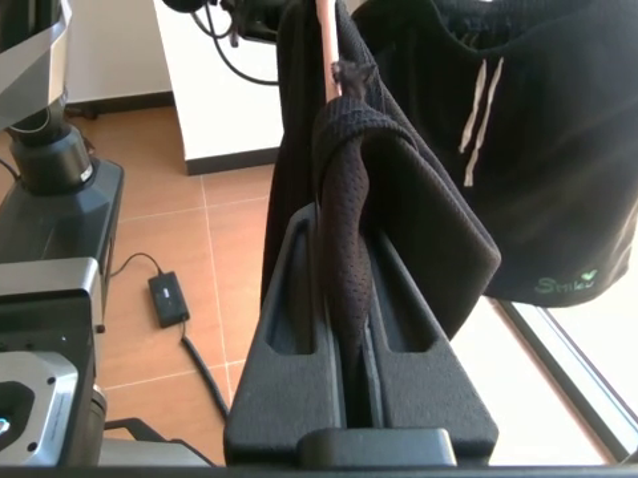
Estimate how far from the lens pixel [481, 329] is.
About 4.6 feet from the camera.
what depth is pixel [562, 41] at
Estimated at 1.6 feet.
From the camera, how far is pixel [222, 156]?
Looks like 6.8 feet.
